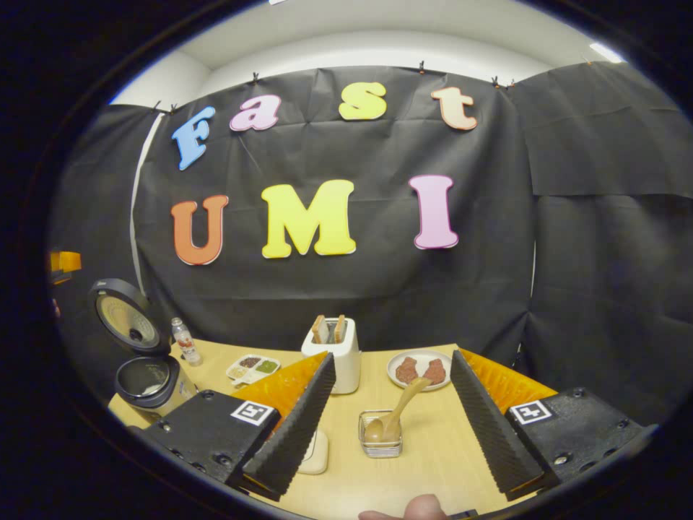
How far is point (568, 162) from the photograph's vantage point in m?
0.498

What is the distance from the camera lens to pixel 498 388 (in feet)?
0.254

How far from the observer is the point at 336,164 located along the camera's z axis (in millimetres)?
839

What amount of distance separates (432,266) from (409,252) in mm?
110

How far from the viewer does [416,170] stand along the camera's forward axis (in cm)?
82.0

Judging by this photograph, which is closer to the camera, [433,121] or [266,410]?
[266,410]

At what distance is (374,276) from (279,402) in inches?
31.42

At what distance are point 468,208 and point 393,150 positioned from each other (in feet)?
1.321

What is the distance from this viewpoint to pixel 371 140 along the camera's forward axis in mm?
817

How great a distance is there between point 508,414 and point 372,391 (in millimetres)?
574

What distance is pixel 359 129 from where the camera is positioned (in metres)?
0.810

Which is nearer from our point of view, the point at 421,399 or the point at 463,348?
the point at 421,399

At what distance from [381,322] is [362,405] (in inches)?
17.67

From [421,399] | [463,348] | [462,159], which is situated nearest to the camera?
[421,399]

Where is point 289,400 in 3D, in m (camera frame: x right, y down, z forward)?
(-0.030, 0.073, 0.087)

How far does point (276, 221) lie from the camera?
2.847 feet

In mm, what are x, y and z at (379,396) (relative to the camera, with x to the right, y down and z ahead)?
(67, 397, 496)

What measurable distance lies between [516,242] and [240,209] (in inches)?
45.77

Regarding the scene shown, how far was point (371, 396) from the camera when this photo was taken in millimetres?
503

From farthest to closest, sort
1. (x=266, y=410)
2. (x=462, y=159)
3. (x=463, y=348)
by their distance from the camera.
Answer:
(x=463, y=348), (x=462, y=159), (x=266, y=410)

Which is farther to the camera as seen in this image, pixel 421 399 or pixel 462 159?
pixel 462 159

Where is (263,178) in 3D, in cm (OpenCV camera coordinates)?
(-34.8, -36.4, 84.2)

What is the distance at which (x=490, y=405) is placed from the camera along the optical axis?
0.065 meters
